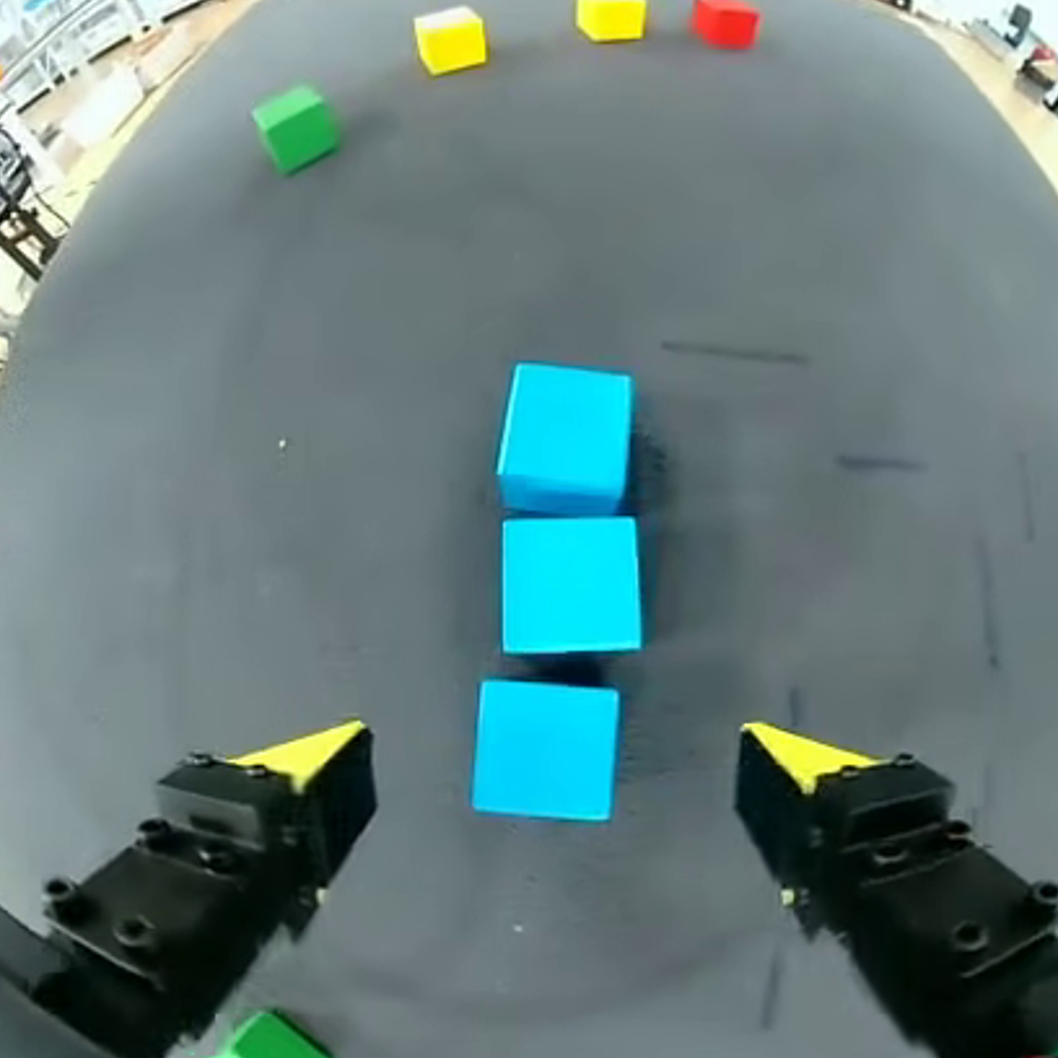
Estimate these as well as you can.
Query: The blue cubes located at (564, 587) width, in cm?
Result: Somewhere near 3.0 cm.
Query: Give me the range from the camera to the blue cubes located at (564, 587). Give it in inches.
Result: Close to 4.7 in.
